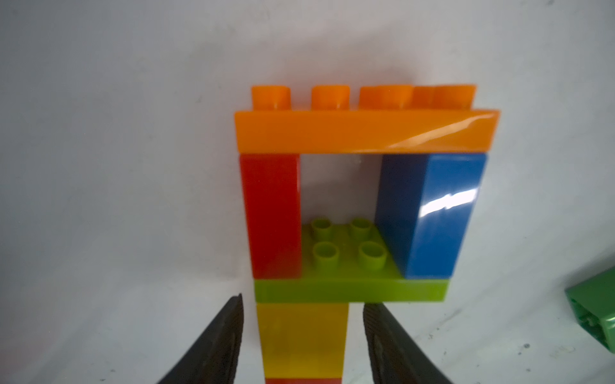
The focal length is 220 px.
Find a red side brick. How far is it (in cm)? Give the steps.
Pixel: (271, 215)
Edges: (269, 154), (271, 278)
Size in pixels = √((271 - 269)² + (278 - 154)²) = 124 px
True size ≈ 3.7 cm
Distance from the camera = focal length · true size / size in pixels = 220 · 3.7 / 124 = 6.6 cm
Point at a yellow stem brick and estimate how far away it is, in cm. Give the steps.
Pixel: (300, 335)
Edges: (261, 343), (345, 343)
Size in pixels = 345 - 261 = 84 px
True size ≈ 3.1 cm
Distance from the camera = focal length · true size / size in pixels = 220 · 3.1 / 84 = 8.1 cm
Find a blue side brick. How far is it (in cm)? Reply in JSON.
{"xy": [439, 215], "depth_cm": 6.1}
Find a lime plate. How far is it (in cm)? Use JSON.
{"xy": [349, 290], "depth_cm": 6.9}
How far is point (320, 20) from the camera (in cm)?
6.9
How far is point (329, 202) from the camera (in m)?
0.09
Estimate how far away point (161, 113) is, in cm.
8.0
